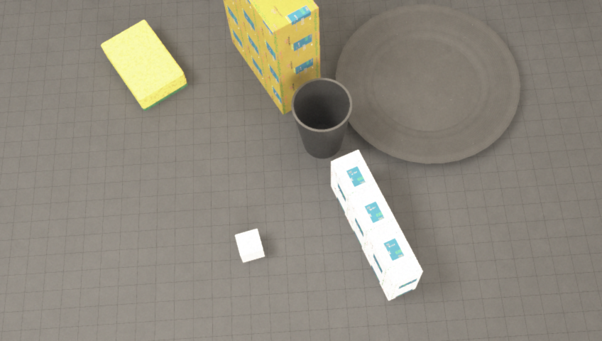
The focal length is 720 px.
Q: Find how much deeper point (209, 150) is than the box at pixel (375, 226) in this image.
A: roughly 144 millimeters
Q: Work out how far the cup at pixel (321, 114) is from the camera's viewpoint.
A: roughly 998 millimeters
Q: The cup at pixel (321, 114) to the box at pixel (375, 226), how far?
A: roughly 201 millimeters
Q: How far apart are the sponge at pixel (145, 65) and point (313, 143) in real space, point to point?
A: roughly 280 millimeters
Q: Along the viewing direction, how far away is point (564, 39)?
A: roughly 1066 millimeters
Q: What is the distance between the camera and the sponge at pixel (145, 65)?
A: roughly 1034 millimeters
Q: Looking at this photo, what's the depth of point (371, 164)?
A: roughly 998 millimeters
